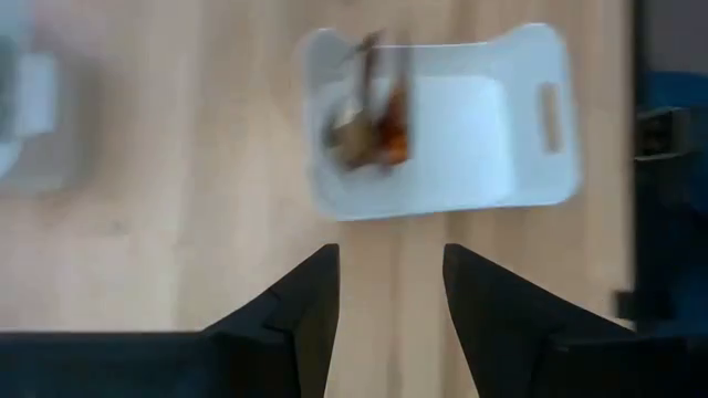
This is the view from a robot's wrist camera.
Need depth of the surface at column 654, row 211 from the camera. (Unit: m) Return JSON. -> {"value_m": 0.337}
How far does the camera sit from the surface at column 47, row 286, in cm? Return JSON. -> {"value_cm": 29.7}
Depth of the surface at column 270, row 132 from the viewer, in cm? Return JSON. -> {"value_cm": 32.3}
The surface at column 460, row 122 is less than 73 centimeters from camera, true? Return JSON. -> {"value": true}
